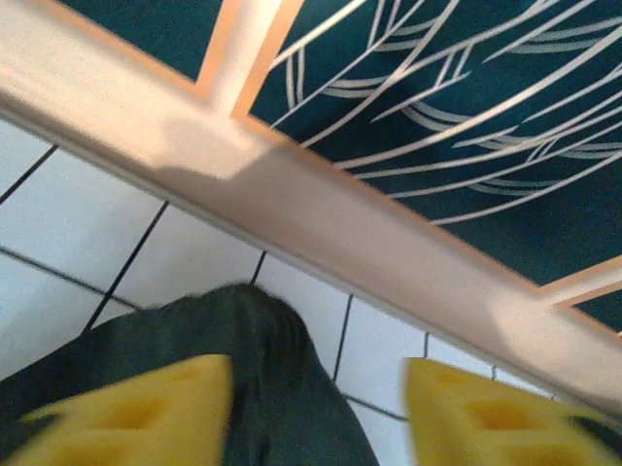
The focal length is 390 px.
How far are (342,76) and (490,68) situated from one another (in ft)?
0.286

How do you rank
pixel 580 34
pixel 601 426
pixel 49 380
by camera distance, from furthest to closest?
pixel 49 380
pixel 580 34
pixel 601 426

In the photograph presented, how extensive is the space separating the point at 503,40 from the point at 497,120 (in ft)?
0.167

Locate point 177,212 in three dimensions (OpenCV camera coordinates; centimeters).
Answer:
(-11.8, -2.1, 34.5)

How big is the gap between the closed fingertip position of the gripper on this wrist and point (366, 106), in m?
0.207

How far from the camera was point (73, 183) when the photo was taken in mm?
313

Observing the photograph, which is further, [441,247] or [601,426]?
[441,247]

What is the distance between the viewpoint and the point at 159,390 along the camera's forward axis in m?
0.073

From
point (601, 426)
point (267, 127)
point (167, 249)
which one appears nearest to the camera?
point (601, 426)

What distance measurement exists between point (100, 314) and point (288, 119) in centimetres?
19.6

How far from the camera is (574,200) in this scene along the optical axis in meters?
0.276

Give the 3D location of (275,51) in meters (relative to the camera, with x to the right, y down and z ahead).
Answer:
(-0.021, -0.116, 0.243)

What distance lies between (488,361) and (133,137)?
439 mm

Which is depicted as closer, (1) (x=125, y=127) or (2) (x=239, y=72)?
(2) (x=239, y=72)

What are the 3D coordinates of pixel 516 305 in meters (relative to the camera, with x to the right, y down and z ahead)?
(0.208, 0.070, 0.383)

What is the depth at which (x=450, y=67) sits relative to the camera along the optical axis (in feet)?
0.740

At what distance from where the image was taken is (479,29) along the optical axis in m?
0.207

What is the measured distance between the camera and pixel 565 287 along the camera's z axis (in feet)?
1.152

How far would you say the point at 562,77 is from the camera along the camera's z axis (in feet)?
0.708

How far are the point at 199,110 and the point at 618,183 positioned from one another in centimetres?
30.0

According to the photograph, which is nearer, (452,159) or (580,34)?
(580,34)

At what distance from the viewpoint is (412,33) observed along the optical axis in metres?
0.216

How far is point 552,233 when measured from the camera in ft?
1.001

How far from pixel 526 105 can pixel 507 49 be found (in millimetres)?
39

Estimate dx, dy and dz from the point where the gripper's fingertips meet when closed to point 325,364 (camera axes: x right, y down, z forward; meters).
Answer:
(0.013, 0.081, 0.249)

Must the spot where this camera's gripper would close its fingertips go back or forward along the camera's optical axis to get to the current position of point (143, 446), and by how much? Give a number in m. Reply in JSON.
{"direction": "back", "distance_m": 0.038}

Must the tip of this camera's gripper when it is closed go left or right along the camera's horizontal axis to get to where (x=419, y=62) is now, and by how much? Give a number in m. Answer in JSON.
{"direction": "right", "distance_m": 0.064}
